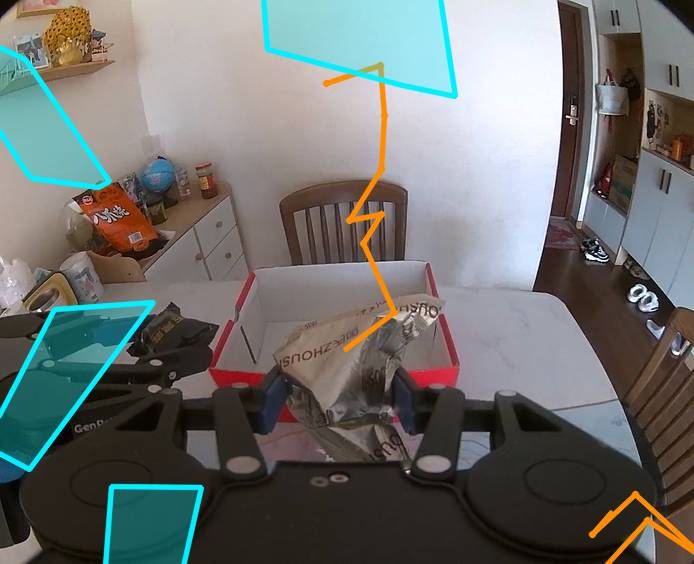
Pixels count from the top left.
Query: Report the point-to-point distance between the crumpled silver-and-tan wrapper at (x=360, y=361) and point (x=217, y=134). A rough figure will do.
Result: About 1227 mm.
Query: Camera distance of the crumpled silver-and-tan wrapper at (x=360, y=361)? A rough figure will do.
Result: About 119 mm.
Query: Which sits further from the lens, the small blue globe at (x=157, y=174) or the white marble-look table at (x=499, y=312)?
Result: The small blue globe.
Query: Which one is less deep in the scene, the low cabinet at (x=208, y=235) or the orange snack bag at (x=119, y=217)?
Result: The orange snack bag.
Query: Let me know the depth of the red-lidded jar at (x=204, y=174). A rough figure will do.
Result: About 1074 mm.
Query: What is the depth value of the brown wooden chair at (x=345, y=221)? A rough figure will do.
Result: About 1170 mm.
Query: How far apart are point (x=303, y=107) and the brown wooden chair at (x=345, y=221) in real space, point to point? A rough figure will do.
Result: About 449 mm.
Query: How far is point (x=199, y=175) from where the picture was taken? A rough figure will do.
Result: About 1072 mm.
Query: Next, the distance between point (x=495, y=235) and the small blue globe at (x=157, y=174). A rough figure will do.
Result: About 1334 mm.
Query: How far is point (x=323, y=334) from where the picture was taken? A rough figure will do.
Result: About 131 mm.
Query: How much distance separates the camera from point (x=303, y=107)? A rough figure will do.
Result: About 970 mm.
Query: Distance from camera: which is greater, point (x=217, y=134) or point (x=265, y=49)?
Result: Point (x=217, y=134).
